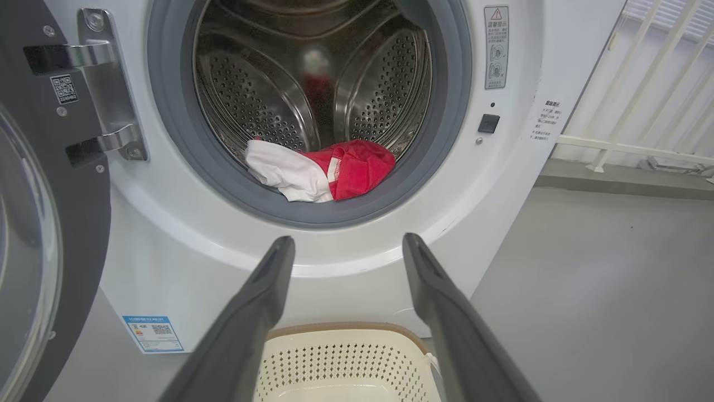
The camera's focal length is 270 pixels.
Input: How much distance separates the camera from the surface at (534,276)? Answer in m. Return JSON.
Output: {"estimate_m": 0.844}
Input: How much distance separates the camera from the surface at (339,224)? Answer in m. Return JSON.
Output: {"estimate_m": 0.390}
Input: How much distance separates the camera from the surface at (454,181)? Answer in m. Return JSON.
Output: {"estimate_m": 0.360}
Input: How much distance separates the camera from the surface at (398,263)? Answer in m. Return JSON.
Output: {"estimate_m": 0.417}
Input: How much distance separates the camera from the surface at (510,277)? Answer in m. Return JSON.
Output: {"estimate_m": 0.818}
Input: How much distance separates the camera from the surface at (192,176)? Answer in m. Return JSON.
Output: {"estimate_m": 0.312}
